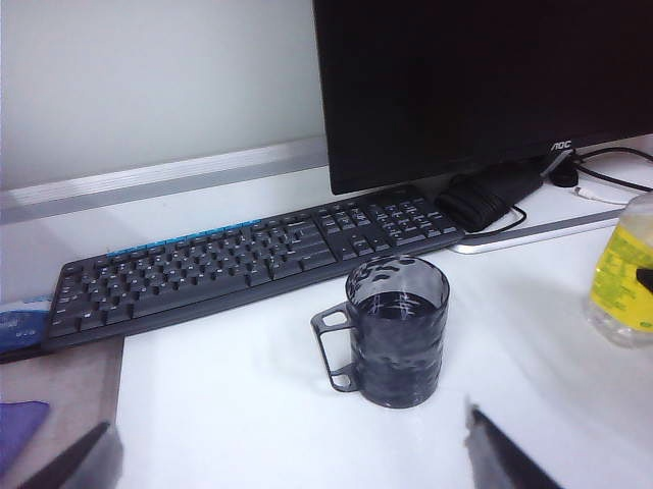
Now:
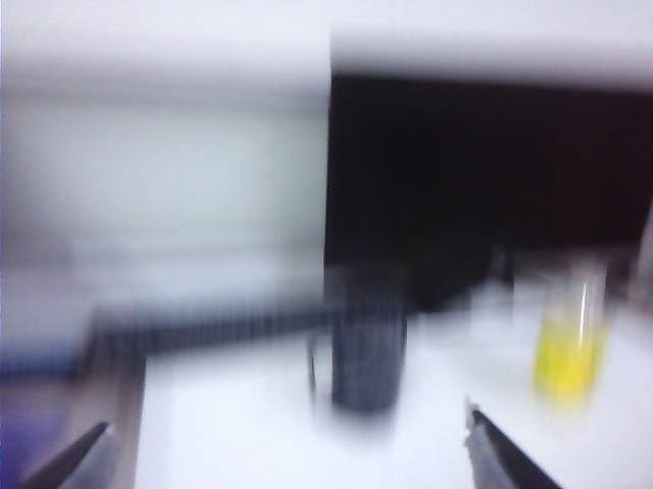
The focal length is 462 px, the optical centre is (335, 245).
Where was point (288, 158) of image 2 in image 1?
[271, 46]
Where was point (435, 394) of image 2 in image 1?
[486, 354]
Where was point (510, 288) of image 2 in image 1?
[572, 191]
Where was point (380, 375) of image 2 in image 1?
[412, 352]
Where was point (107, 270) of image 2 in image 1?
[66, 218]
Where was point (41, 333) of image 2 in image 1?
[8, 297]
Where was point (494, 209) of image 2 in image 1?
[559, 91]
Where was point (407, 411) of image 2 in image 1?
[451, 382]
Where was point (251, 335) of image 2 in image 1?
[247, 289]
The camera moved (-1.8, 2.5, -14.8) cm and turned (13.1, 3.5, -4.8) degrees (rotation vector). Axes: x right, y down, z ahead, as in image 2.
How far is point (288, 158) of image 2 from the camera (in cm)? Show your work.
Same point in image 1: (271, 46)
Lens distortion: small
Corrected for the turn = (271, 46) rotated by (-13.1, -3.5, 4.8) degrees = (259, 155)
Parallax in x = 259 - 288 = -29 px
Pixels from centre = 259 - 335 = -76 px
Depth = (focal length * move right - pixels from centre * move ahead) / parallax = (462 * (-1.8) - (-76) * (-14.8)) / (-29) = (-831.6 - 1124.8) / (-29) = -1956.4 / (-29) = 67.5 cm
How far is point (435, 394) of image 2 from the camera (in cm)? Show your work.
Same point in image 1: (486, 354)
Lens distortion: small
Corrected for the turn = (486, 354) rotated by (-13.1, -3.5, 4.8) degrees = (452, 483)
Parallax in y = 483 - 394 = 89 px
Pixels from centre = 483 - 245 = 238 px
Depth = (focal length * move down - pixels from centre * move ahead) / parallax = (462 * 2.5 - 238 * (-14.8)) / 89 = (1155 - (-3522.4)) / 89 = 4677.4 / 89 = 52.6 cm
